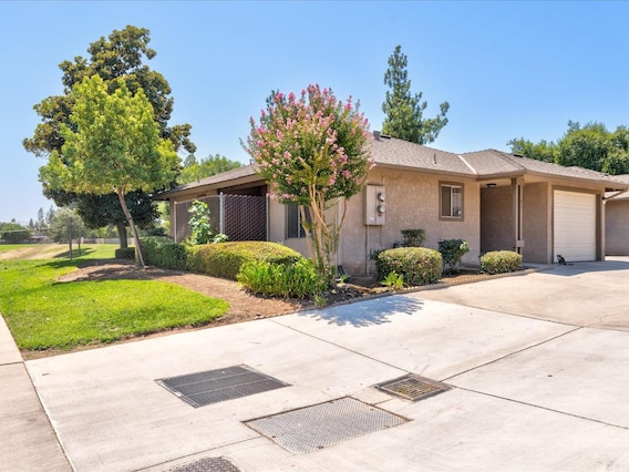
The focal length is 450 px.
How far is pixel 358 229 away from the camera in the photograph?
12.1 m

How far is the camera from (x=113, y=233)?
6386 cm

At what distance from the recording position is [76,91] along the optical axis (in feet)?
44.7

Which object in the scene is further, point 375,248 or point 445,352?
point 375,248

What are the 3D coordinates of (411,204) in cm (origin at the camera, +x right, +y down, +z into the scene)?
(287, -93, 1321)

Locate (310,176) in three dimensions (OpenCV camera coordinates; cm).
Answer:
(-7, -115, 866)

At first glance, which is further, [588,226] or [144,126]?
[588,226]

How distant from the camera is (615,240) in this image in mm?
20282

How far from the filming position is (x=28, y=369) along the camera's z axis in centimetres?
563

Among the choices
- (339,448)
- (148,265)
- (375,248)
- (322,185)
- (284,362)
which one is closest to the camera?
(339,448)

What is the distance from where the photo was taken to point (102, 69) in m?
21.3

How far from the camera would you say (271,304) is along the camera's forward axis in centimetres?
854

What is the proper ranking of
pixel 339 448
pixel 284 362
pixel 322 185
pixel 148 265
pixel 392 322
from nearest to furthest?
pixel 339 448, pixel 284 362, pixel 392 322, pixel 322 185, pixel 148 265

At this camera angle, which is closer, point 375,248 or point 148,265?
point 375,248

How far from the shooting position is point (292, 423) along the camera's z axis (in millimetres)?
3883

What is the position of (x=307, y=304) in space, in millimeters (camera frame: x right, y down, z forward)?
(-135, 1299, 8534)

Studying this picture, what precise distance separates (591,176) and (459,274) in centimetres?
826

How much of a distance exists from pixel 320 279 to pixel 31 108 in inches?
748

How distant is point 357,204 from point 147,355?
729 cm

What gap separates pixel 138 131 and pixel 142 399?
36.4 ft

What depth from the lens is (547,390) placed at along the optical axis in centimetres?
427

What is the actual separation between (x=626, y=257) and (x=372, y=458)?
20.5m

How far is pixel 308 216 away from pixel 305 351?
6377 mm
